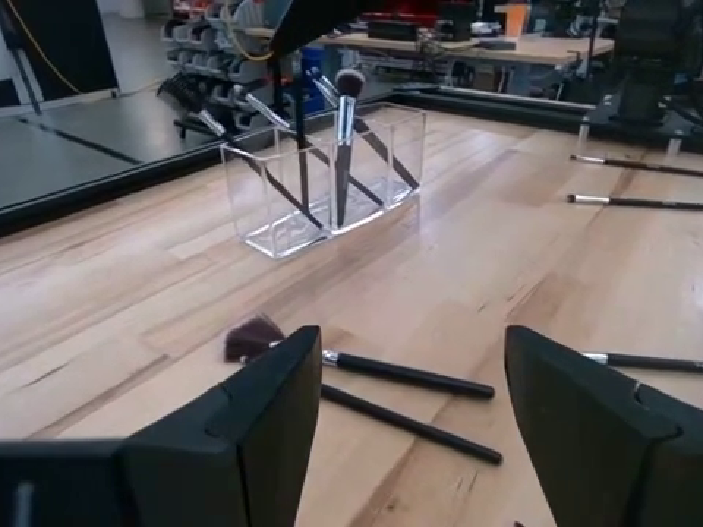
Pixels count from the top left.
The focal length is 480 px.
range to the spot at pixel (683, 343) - 0.267 m
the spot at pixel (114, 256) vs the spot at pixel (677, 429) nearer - the spot at pixel (677, 429)
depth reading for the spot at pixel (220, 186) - 0.493 m
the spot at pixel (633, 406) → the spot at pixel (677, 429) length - 0.007 m
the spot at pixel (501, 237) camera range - 0.383 m
